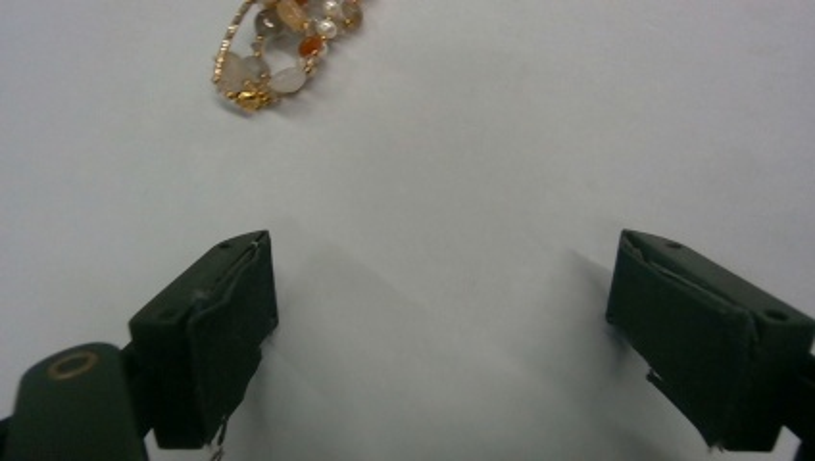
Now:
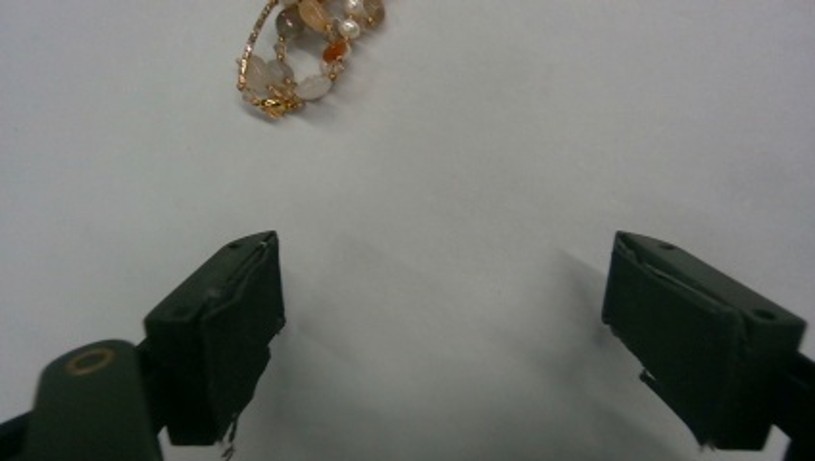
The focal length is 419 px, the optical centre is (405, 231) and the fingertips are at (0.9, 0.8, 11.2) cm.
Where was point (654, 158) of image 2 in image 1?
[630, 153]
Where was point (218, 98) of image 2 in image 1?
[193, 95]
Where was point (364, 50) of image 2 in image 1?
[341, 51]
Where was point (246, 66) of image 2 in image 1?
[222, 61]
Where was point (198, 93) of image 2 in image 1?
[174, 88]
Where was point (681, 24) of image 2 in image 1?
[649, 31]
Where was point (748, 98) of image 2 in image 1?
[718, 98]
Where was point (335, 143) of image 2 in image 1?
[311, 137]
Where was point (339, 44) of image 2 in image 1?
[315, 39]
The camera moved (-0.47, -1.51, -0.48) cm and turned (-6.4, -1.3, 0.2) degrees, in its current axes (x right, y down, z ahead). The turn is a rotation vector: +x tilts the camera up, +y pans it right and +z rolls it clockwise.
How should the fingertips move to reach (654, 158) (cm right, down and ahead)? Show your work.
In image 1: (630, 153)
Lens distortion: small
With the camera's turn undone = (630, 153) rotated by (6.4, 1.3, -0.2) degrees = (649, 101)
Shift in y = 101 - 158 = -57 px
Pixels from centre = 101 - 231 = -130 px
Depth = (focal length * move down - pixels from centre * move ahead) / shift = (419 * (-1.51) - (-130) * (-0.48)) / (-57) = (-632.69 - 62.4) / (-57) = -695.09 / (-57) = 12.2 cm
Right of the camera = (x - centre x) * depth / focal length = (654 - 405) * 12.2 / 419 = 7.3 cm
Down from the camera = (y - centre y) * depth / focal length = (158 - 231) * 12.2 / 419 = -2.1 cm
Offset = (right, down, depth) - fingertips = (7.3, -2.1, 12.2) - (0.9, 0.8, 11.2) = (6.4, -2.9, 1.0) cm
Would closing now pinch that exact spot? no
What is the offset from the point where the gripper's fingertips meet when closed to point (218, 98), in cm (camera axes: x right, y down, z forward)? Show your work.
In image 1: (193, 95)
Lens distortion: small
With the camera's turn undone = (193, 95) rotated by (6.4, 1.3, -0.2) degrees = (195, 44)
Shift in y = 44 - 98 = -54 px
Pixels from centre = 44 - 231 = -187 px
Depth = (focal length * move down - pixels from centre * move ahead) / shift = (419 * (-1.51) - (-187) * (-0.48)) / (-54) = (-632.69 - 89.76) / (-54) = -722.45 / (-54) = 13.4 cm
Right of the camera = (x - centre x) * depth / focal length = (218 - 405) * 13.4 / 419 = -6.0 cm
Down from the camera = (y - centre y) * depth / focal length = (98 - 231) * 13.4 / 419 = -4.3 cm
Offset = (right, down, depth) - fingertips = (-6.0, -4.3, 13.4) - (0.9, 0.8, 11.2) = (-6.9, -5.1, 2.2) cm
Would closing now pinch that exact spot? no
